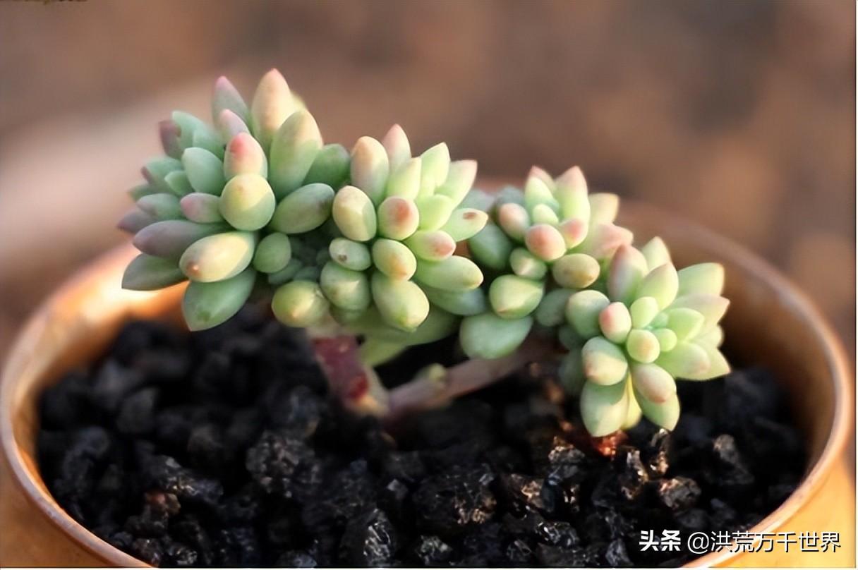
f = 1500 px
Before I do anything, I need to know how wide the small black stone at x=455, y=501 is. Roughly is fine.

10mm

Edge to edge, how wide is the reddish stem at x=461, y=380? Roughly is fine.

4mm

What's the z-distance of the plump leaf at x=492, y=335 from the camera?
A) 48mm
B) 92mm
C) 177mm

C)

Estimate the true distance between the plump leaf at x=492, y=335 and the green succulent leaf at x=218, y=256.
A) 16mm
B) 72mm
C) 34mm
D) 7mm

C)

